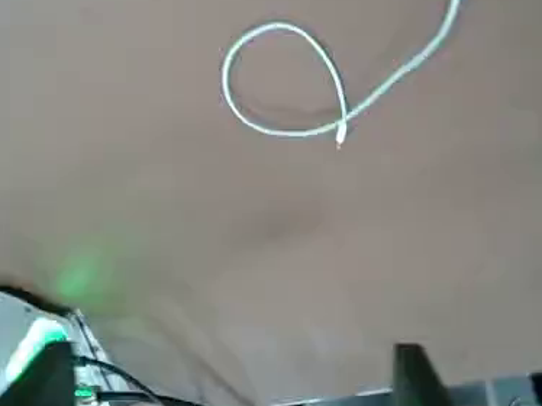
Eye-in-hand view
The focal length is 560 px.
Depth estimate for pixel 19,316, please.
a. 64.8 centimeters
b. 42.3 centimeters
a.
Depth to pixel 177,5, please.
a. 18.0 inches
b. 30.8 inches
a.
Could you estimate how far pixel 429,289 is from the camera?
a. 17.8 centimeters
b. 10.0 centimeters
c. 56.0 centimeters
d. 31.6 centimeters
c.
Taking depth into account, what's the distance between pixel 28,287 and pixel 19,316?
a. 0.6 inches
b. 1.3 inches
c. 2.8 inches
b.
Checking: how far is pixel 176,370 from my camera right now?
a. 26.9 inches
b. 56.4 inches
a.
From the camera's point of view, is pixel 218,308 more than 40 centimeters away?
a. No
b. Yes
b.
